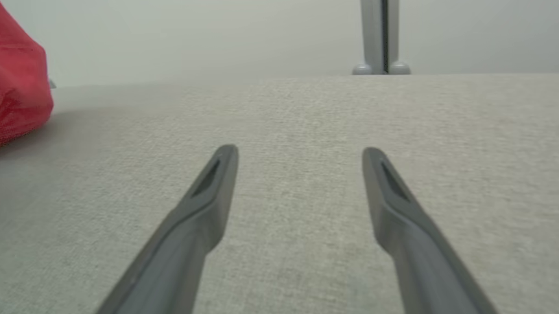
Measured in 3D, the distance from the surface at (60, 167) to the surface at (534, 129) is 379 mm.
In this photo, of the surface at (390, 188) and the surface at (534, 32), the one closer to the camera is the surface at (390, 188).
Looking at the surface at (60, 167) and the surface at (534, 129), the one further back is the surface at (60, 167).
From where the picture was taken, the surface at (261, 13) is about 607 mm away.
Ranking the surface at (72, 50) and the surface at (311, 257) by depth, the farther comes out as the surface at (72, 50).
